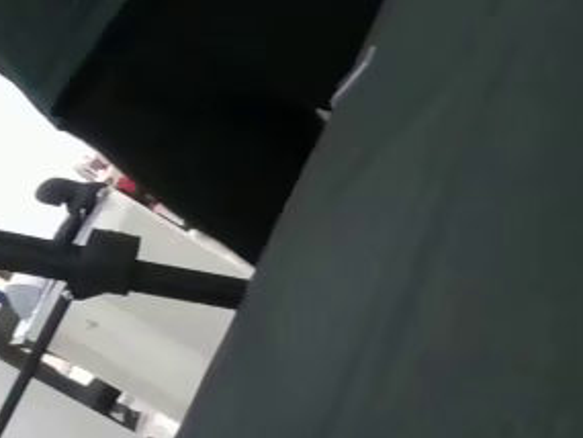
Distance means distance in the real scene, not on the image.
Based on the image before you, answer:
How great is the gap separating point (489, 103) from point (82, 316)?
2.15 metres

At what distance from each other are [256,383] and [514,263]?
0.730ft

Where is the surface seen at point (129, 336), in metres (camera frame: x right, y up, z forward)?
(-0.328, -0.240, 2.548)

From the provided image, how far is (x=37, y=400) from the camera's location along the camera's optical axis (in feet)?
8.18

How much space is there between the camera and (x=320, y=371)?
1.477 feet

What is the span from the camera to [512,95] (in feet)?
1.40

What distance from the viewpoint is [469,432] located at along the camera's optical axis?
0.970 feet

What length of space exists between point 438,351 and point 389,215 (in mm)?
146

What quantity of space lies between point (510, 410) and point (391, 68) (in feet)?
1.36

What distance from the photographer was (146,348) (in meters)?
2.58

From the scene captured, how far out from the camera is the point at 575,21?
1.340 ft

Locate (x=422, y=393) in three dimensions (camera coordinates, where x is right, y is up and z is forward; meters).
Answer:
(0.036, -0.048, 0.339)

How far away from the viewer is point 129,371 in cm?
269.6

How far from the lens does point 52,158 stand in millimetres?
7127

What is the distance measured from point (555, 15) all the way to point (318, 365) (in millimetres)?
152

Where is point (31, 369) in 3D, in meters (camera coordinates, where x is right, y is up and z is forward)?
(-0.154, -0.090, 0.747)

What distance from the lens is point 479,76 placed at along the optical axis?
1.585 feet
